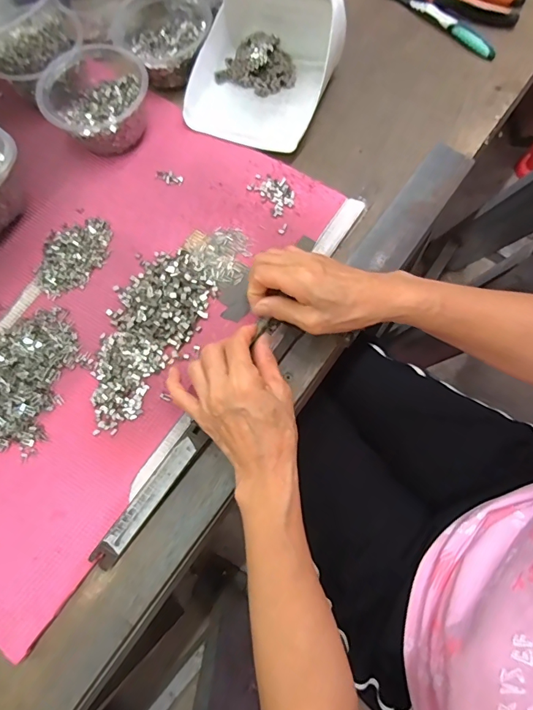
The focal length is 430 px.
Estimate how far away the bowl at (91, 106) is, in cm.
48.8
